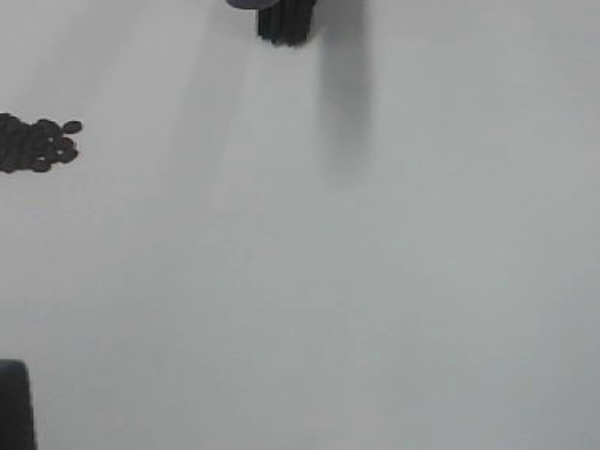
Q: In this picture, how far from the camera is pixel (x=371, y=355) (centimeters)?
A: I'd estimate 38.4 centimeters.
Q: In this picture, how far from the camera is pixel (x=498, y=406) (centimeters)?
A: I'd estimate 36.4 centimeters.
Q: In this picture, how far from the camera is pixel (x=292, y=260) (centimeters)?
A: I'd estimate 42.0 centimeters.
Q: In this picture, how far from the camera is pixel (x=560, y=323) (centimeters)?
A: I'd estimate 38.9 centimeters.
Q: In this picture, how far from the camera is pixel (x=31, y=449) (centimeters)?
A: I'd estimate 12.4 centimeters.
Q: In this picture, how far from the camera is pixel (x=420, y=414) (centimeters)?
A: I'd estimate 36.4 centimeters.
